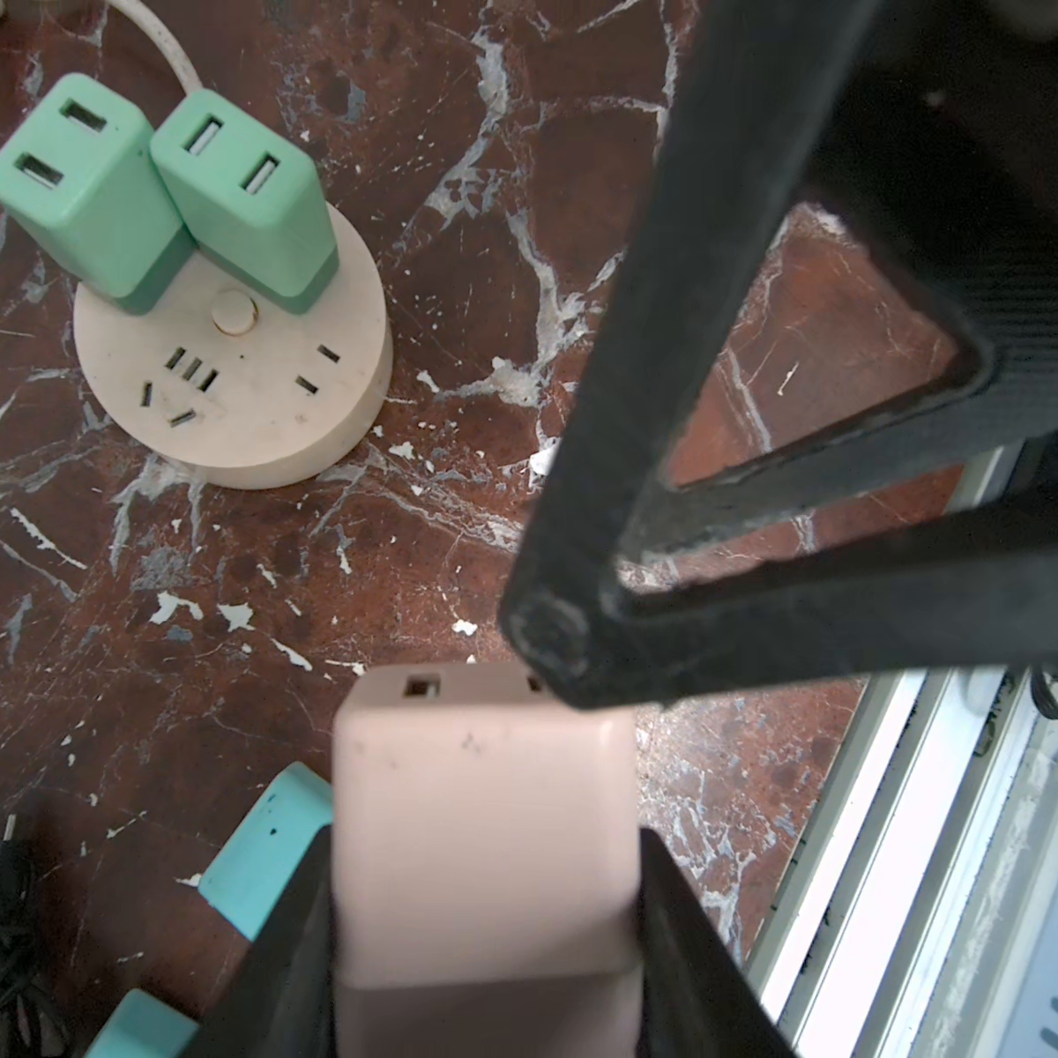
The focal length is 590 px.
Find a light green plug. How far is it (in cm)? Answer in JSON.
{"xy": [242, 182], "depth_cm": 15.9}
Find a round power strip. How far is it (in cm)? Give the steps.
Pixel: (242, 387)
Endpoints: (105, 409), (387, 320)
Apparent size = √((387 - 105)² + (409 - 320)²) = 296 px
True size ≈ 9.4 cm
Distance = focal length × true size / apparent size = 590 × 9.4 / 296 = 18.7 cm
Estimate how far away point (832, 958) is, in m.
0.220
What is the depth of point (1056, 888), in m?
0.230
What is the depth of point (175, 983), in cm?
19.4
